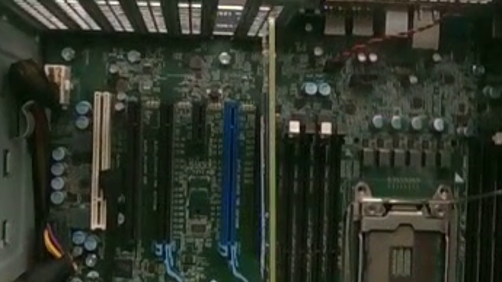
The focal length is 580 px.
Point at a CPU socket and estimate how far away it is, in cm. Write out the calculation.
Position in the image: (402, 252)
Endpoints: (345, 259), (456, 261)
Span in pixels = √((456 − 345)² + (261 − 259)²) = 111 px
Actual span ≈ 7.6 cm
Depth = focal length × actual span / span in pixels = 580 × 7.6 / 111 = 39.7 cm
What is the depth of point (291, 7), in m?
0.285
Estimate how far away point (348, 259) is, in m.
0.379
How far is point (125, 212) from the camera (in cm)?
36.8
